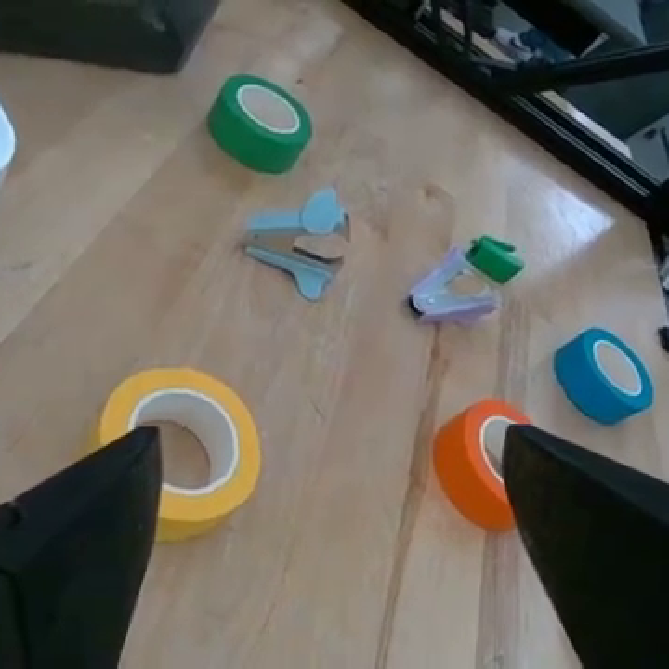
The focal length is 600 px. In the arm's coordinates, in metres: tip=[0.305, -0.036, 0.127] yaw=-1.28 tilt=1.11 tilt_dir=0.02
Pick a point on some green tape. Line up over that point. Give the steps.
Green tape: at (259, 121)
Where the gripper would land: (116, 619)
Offset right in the image ~ 0.027 m
Offset up in the image ~ 0.273 m
Image right, in the arm's axes = (cos(yaw), sin(yaw)) = (cos(-1.28), sin(-1.28)) = (0.287, -0.958)
Image up, in the arm's axes = (-sin(yaw), cos(yaw)) = (0.958, 0.287)
Move = offset right * image right + offset up * image up = 0.027 * (0.287, -0.958) + 0.273 * (0.958, 0.287) = (0.269, 0.052) m
New position = tip + move = (0.305, -0.036) + (0.269, 0.052) = (0.574, 0.016) m
Distance to move = sqrt(0.269**2 + 0.052**2) = 0.274 m
Lined up before moving (within 0.02 m)? 0.274 >= 0.02, so no
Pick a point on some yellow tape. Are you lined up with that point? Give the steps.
Yellow tape: at (177, 396)
Where the gripper would land: (116, 619)
Offset right in the image ~ 0.002 m
Offset up in the image ~ 0.074 m
Image right, in the arm's axes = (cos(yaw), sin(yaw)) = (cos(-1.28), sin(-1.28)) = (0.287, -0.958)
Image up, in the arm's axes = (-sin(yaw), cos(yaw)) = (0.958, 0.287)
Move = offset right * image right + offset up * image up = 0.002 * (0.287, -0.958) + 0.074 * (0.958, 0.287) = (0.071, 0.019) m
New position = tip + move = (0.305, -0.036) + (0.071, 0.019) = (0.376, -0.017) m
Distance to move = sqrt(0.071**2 + 0.019**2) = 0.073 m
Lined up (within 0.02 m)? 0.073 >= 0.02, so no
